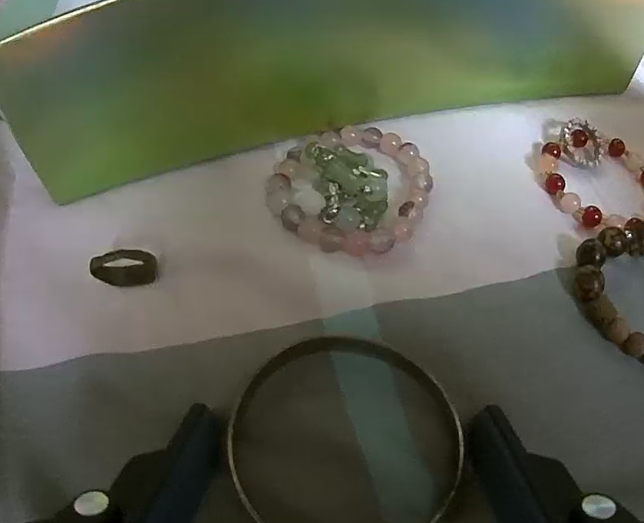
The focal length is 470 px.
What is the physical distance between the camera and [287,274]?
0.467 ft

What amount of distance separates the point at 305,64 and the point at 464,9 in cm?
5.9

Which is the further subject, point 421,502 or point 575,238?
point 575,238

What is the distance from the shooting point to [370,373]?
126 millimetres

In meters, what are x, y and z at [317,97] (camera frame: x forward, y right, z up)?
(0.160, -0.002, 0.058)

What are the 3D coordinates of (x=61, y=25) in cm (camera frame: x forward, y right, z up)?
(10.5, -7.3, 6.6)

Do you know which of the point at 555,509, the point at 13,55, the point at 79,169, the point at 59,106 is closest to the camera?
the point at 555,509

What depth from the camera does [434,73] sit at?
164 millimetres

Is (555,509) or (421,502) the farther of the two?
(421,502)

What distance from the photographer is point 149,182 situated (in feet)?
0.539

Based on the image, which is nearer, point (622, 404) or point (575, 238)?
point (622, 404)

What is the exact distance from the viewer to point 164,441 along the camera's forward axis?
0.376ft

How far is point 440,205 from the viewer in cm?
15.7

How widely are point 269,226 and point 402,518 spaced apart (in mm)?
97

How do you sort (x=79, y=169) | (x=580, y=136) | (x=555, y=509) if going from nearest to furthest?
(x=555, y=509), (x=79, y=169), (x=580, y=136)

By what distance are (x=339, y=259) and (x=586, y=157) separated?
0.375ft

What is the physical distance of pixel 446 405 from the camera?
11.9cm

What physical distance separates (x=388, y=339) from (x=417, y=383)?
0.050 ft

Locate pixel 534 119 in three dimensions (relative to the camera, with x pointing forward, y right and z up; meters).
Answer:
(0.184, 0.091, 0.063)

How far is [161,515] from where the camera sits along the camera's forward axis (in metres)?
0.072

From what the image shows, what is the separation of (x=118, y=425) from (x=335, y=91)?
0.423 feet

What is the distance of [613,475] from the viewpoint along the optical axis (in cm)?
10.5

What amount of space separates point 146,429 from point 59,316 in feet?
0.163
